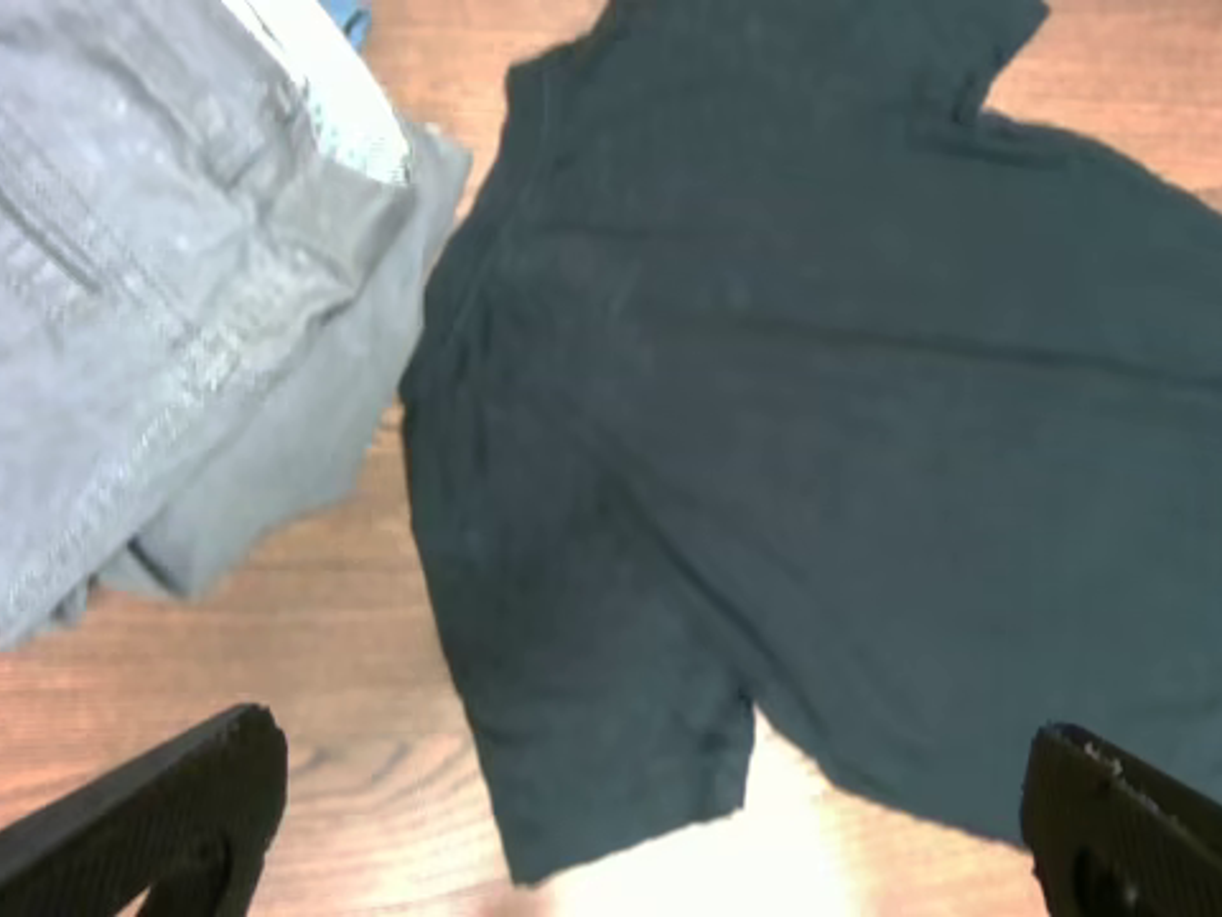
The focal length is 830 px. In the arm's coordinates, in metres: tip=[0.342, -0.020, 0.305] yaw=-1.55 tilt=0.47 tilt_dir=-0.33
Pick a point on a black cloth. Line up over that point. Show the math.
Black cloth: pixel (925, 454)
Going straight down, the gripper lands at: (548, 516)
Offset right in the image ≈ 0.197 m
Offset up in the image ≈ 0.031 m
Image right, in the arm's axes = (cos(yaw), sin(yaw)) = (cos(-1.55), sin(-1.55)) = (0.021, -1.000)
Image up, in the arm's axes = (-sin(yaw), cos(yaw)) = (1.000, 0.021)
Move = offset right × image right + offset up × image up = 0.197 × (0.021, -1.000) + 0.031 × (1.000, 0.021) = (0.035, -0.196) m
New position = tip + move = (0.342, -0.020) + (0.035, -0.196) = (0.377, -0.216) m
Length of the move = √(0.035² + (-0.196)²) = 0.199 m
Lined up already (within 0.02 m)? 0.199 ≥ 0.02, so no
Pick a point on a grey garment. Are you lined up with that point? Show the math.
Grey garment: pixel (115, 245)
Going straight down, the gripper lands at: (548, 516)
Offset right in the image ≈ -0.150 m
Offset up in the image ≈ 0.102 m
Image right, in the arm's axes = (cos(yaw), sin(yaw)) = (cos(-1.55), sin(-1.55)) = (0.021, -1.000)
Image up, in the arm's axes = (-sin(yaw), cos(yaw)) = (1.000, 0.021)
Move = offset right × image right + offset up × image up = -0.150 × (0.021, -1.000) + 0.102 × (1.000, 0.021) = (0.099, 0.152) m
New position = tip + move = (0.342, -0.020) + (0.099, 0.152) = (0.441, 0.132) m
Length of the move = √(0.099² + 0.152²) = 0.181 m
Lined up (within 0.02 m)? 0.181 ≥ 0.02, so no
